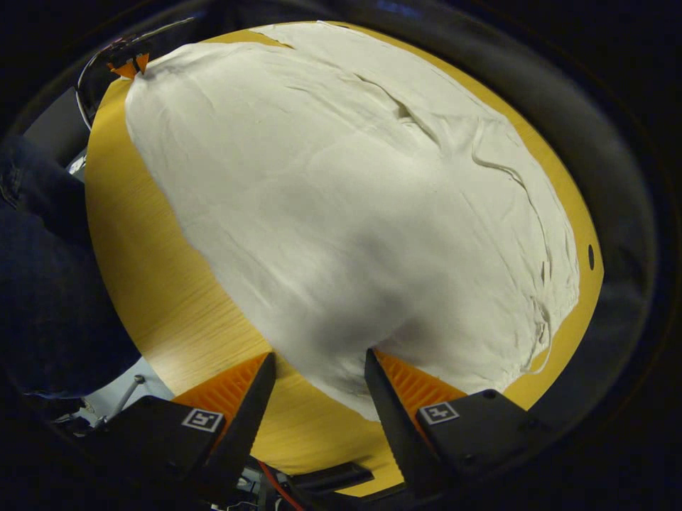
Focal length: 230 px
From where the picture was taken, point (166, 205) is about 13.5 cm away.
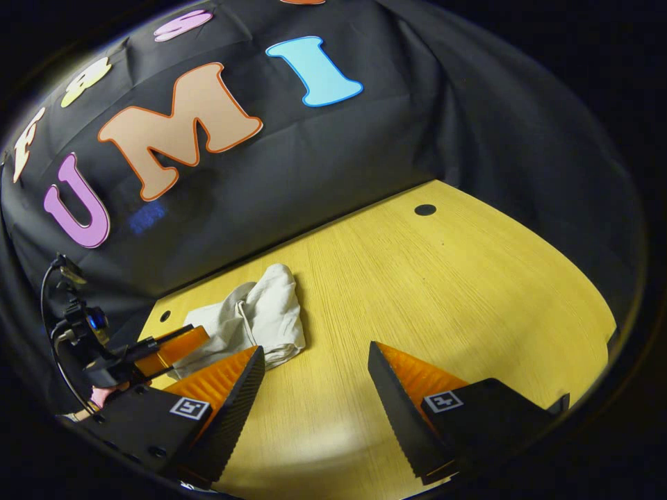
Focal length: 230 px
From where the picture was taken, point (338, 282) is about 42.7 cm away.
